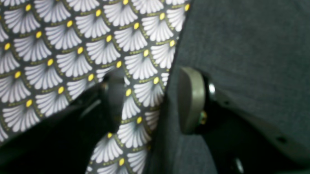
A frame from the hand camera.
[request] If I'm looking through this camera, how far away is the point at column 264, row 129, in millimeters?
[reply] 61 mm.
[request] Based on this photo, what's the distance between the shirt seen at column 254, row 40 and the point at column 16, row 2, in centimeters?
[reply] 23.0 cm.
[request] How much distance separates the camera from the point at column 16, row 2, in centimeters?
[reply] 14.1 cm.
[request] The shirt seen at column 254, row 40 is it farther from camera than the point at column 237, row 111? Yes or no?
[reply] Yes.
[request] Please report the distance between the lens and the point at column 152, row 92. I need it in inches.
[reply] 5.8 in.
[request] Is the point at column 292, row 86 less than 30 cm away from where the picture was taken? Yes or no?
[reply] Yes.
